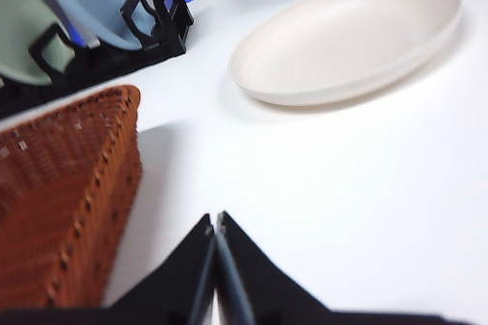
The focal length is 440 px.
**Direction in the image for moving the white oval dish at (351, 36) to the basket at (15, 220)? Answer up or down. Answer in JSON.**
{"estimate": "down"}

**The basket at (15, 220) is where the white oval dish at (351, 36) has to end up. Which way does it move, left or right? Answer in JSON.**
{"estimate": "left"}

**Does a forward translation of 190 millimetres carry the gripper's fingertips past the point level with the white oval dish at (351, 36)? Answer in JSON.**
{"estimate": false}

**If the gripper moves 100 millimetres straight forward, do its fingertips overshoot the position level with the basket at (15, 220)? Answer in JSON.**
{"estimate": false}

